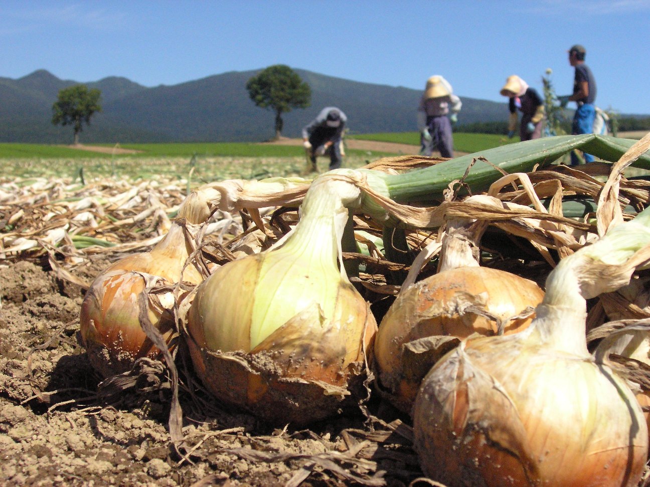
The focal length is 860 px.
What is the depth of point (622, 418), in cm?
39.3
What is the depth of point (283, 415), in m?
0.422
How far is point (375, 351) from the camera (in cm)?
42.2
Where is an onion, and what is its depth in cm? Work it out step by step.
Location: (287, 319)
Edge pixels: (254, 413), (341, 171)
Size in the image = √((341 - 254)² + (413 - 171)²) = 257 px
Actual size ≈ 12.5 cm
Depth = focal length × actual size / size in the image = 860 × 12.5 / 257 = 41.8 cm
